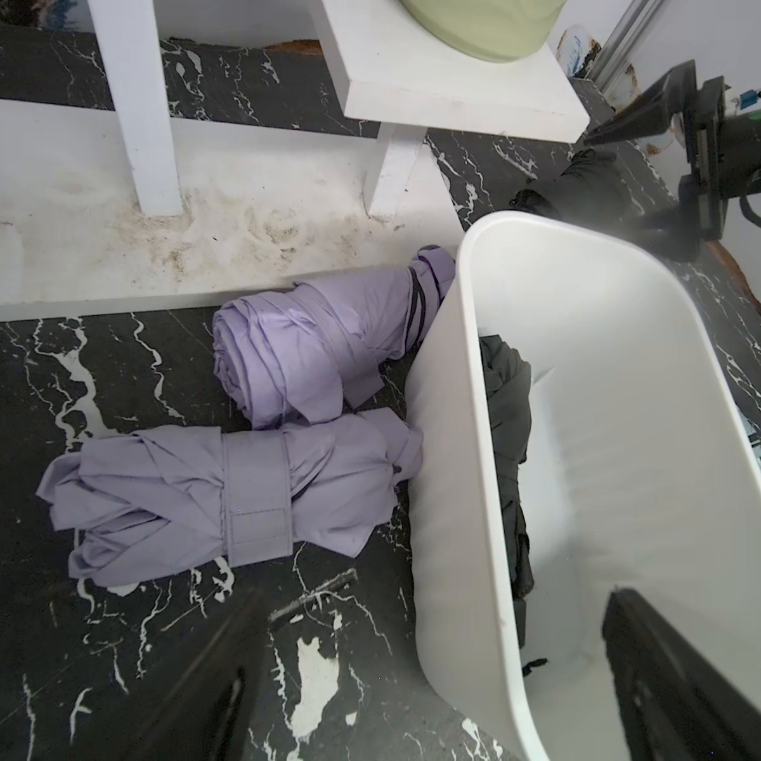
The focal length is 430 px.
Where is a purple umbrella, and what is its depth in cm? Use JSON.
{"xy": [174, 495], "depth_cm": 18.8}
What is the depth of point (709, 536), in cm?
24.0
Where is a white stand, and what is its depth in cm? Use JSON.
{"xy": [144, 144], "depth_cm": 23.9}
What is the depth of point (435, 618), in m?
0.216
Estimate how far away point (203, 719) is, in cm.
7.8
